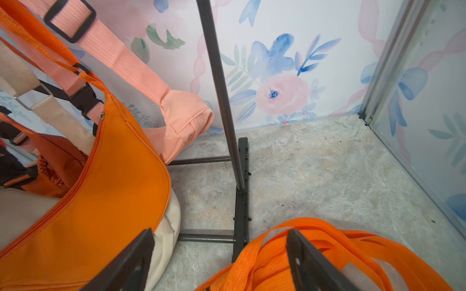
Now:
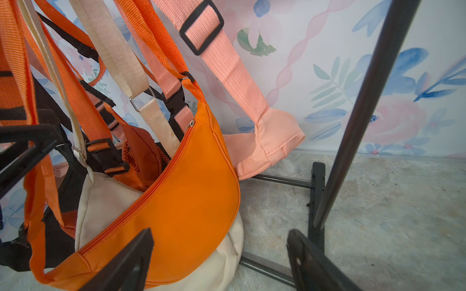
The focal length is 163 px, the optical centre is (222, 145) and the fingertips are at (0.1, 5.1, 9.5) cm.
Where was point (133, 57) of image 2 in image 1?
[8, 52]
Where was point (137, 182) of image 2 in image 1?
[54, 190]
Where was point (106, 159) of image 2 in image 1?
[3, 170]
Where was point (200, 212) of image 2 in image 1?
[128, 201]
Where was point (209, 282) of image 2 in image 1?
[153, 266]
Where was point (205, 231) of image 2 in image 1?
[138, 219]
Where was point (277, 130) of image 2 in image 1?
[181, 108]
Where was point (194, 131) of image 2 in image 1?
[106, 123]
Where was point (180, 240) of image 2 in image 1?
[110, 234]
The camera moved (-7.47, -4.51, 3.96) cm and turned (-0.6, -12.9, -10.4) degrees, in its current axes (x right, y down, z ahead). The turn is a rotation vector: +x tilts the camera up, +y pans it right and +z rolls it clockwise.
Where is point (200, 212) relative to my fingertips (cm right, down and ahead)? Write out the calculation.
Match in image 1: (128, 201)
Lens distortion: small
Corrected for the turn = (128, 201) rotated by (0.6, 12.9, 10.4) degrees = (165, 181)
Shift in x = 165 - 200 = -35 px
Pixels from centre = 165 - 222 = -57 px
Depth = (focal length * move right - pixels from centre * move ahead) / shift = (163 * (-7.47) - (-57) * 3.96) / (-35) = (-1217.61 - (-225.72)) / (-35) = -991.89 / (-35) = 28.3 cm
Right of the camera ~ -3.9 cm
Down from the camera ~ 10.8 cm
Offset = (right, down, depth) - fingertips = (-3.9, 10.8, 28.3) - (0.1, 5.1, 9.5) = (-4.0, 5.7, 18.8) cm
Would closing now pinch that exact spot? no
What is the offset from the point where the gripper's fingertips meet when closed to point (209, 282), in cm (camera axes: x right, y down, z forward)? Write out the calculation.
Match in image 1: (153, 266)
Lens distortion: small
Corrected for the turn = (153, 266) rotated by (0.6, 12.9, 10.4) degrees = (175, 244)
Shift in y = 244 - 282 = -38 px
Pixels from centre = 244 - 145 = 99 px
Depth = (focal length * move down - pixels from centre * move ahead) / shift = (163 * (-4.51) - 99 * 3.96) / (-38) = (-735.13 - 392.04) / (-38) = -1127.17 / (-38) = 29.7 cm
Right of the camera ~ -2.4 cm
Down from the camera ~ 23.3 cm
Offset = (right, down, depth) - fingertips = (-2.4, 23.3, 29.7) - (0.1, 5.1, 9.5) = (-2.5, 18.2, 20.2) cm
Would closing now pinch that exact spot? no
